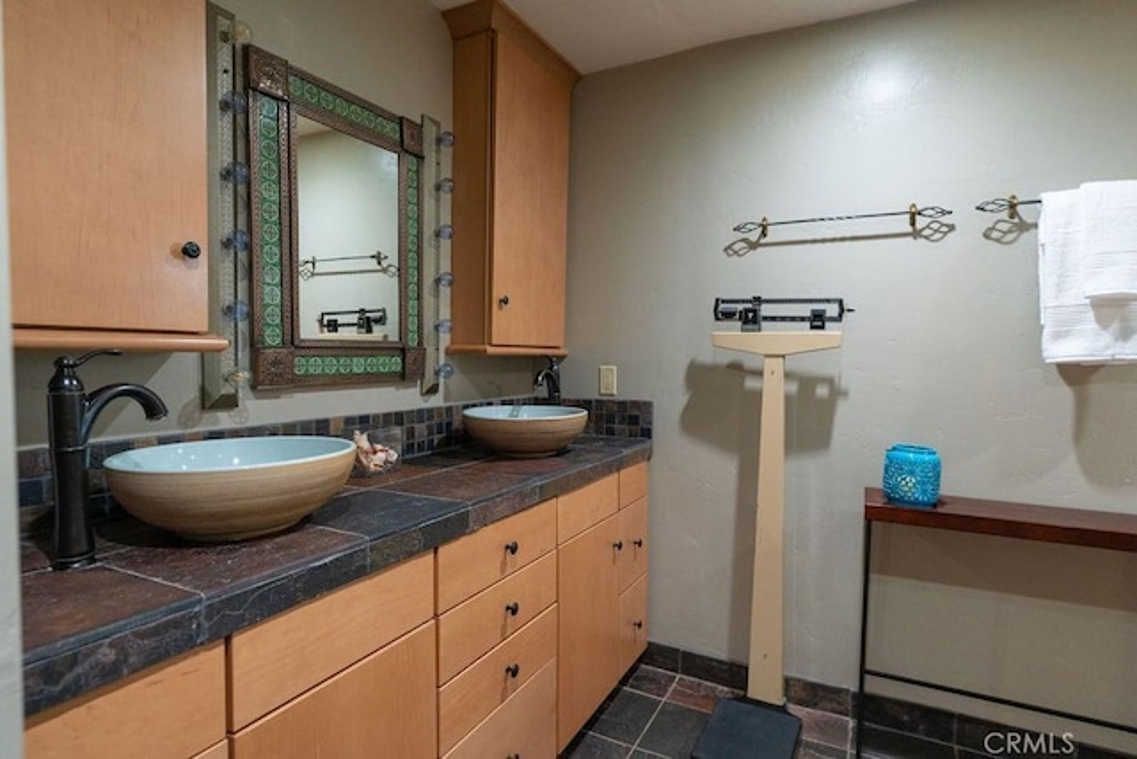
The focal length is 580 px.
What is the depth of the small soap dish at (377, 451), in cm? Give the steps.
Edge pixels: (351, 437), (403, 437)
True size ≈ 14.0 cm
Size in the image = 403 - 351 = 52 px
Depth = focal length * true size / size in the image = 580 * 14.0 / 52 = 156.2 cm
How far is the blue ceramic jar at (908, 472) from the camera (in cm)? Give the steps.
Edge pixels: (912, 444), (912, 507)
True size ≈ 18.3 cm
Size in the image = 507 - 444 = 63 px
Depth = focal length * true size / size in the image = 580 * 18.3 / 63 = 168.5 cm
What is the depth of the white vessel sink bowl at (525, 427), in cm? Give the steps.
Edge pixels: (461, 423), (587, 423)
True size ≈ 39.1 cm
Size in the image = 587 - 461 = 126 px
Depth = focal length * true size / size in the image = 580 * 39.1 / 126 = 180.0 cm
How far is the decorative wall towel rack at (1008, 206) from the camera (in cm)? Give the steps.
Edge pixels: (976, 205), (1040, 204)
True size ≈ 19.5 cm
Size in the image = sqrt((1040 - 976)^2 + (205 - 204)^2) = 64 px
Depth = focal length * true size / size in the image = 580 * 19.5 / 64 = 176.7 cm
